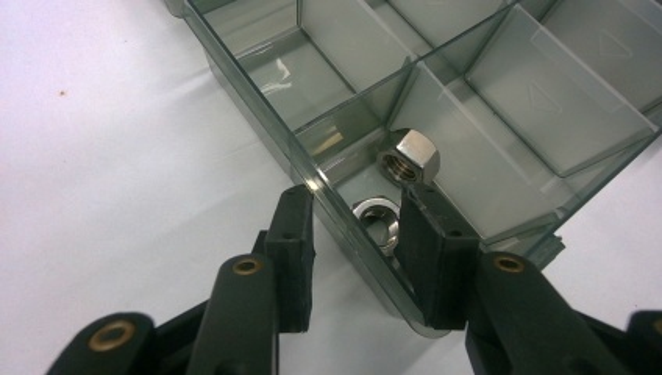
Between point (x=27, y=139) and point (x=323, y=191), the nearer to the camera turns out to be point (x=323, y=191).
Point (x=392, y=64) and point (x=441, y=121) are 26 mm apart.
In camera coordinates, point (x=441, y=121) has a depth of 114 mm.
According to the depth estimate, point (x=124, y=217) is 122 mm from the camera.
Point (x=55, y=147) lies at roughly 128 mm from the camera.
